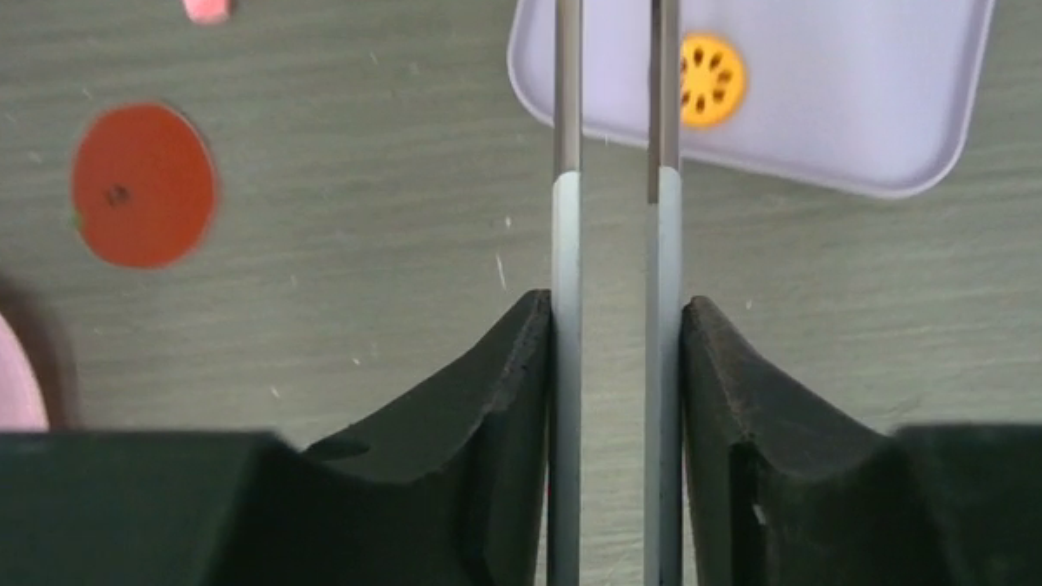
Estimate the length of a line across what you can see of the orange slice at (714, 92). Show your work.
True size ≈ 4.3 cm
Endpoints: (714, 35), (714, 126)
Apparent size = 126 − 35 = 91 px
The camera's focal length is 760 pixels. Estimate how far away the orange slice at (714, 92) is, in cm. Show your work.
Distance = focal length × true size / apparent size = 760 × 4.3 / 91 = 35.9 cm
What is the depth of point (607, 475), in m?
0.368
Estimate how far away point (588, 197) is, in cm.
37.3
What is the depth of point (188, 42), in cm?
38.5
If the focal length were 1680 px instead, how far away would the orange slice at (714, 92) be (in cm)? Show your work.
Distance = focal length × true size / apparent size = 1680 × 4.3 / 91 = 79.4 cm
